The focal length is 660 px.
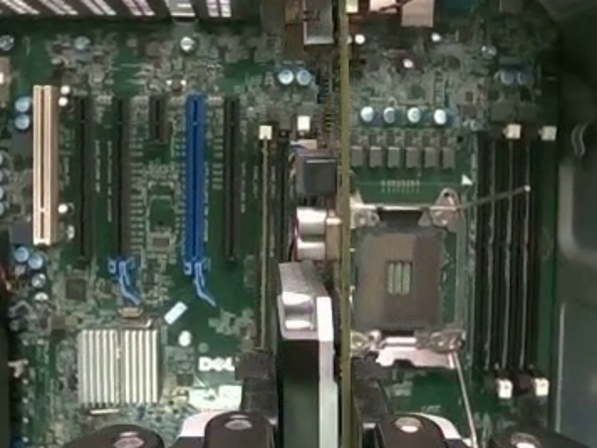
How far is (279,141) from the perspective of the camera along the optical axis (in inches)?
14.30

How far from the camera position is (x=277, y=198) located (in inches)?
14.51

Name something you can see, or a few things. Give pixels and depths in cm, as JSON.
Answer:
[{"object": "processor socket", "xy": [404, 276], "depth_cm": 38.2}]

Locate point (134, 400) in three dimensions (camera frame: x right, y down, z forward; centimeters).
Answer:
(-9.1, 9.8, 37.2)

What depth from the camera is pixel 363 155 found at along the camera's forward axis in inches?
14.68

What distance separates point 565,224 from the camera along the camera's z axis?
0.381m

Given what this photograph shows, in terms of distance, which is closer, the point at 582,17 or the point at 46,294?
the point at 582,17

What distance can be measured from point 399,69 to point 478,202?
0.087 meters

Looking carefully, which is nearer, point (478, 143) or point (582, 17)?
point (582, 17)

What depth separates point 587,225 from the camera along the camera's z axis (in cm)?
36.1

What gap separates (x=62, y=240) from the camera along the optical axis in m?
0.364

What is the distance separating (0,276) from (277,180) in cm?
15.1

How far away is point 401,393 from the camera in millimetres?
388

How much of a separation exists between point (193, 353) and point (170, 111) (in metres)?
0.137

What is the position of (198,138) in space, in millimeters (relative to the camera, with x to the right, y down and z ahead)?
(-54, -47, 356)

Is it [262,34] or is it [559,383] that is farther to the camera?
[559,383]

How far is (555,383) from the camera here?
0.392m

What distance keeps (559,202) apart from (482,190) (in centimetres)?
4.7
